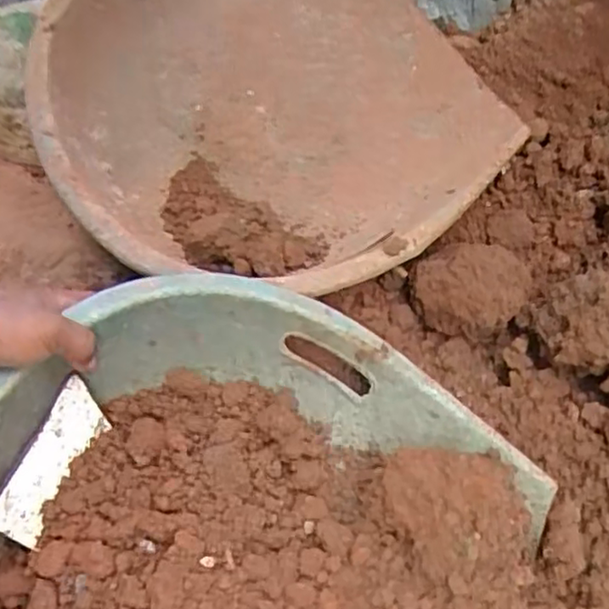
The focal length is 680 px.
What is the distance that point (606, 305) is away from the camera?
1.783ft

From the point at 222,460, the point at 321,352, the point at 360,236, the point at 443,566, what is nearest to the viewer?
the point at 443,566

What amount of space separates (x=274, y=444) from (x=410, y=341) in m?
0.169

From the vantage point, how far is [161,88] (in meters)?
0.755

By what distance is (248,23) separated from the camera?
74.7 centimetres

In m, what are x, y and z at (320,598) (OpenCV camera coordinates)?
(0.011, 0.204, 0.467)

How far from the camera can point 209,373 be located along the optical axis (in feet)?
1.916

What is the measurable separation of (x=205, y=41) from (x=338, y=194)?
0.749 ft

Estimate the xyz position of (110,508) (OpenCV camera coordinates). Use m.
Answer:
(-0.140, 0.147, 0.482)

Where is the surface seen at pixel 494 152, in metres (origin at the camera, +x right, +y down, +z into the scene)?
(0.178, -0.143, 0.649)

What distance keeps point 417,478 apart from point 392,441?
8.0 cm

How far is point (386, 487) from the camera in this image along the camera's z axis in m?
0.492

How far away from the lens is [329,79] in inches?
29.20

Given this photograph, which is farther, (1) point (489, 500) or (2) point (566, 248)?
(2) point (566, 248)

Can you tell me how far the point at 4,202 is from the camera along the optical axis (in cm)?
80.1

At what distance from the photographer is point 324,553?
488 mm

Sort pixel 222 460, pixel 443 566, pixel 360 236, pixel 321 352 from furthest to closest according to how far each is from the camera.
pixel 360 236, pixel 321 352, pixel 222 460, pixel 443 566

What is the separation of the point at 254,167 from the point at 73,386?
0.342 meters

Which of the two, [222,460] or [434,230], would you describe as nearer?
[222,460]

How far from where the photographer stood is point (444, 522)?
0.464 m

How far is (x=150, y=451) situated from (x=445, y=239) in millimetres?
342

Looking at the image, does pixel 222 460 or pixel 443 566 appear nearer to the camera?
pixel 443 566

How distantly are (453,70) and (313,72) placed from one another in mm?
148
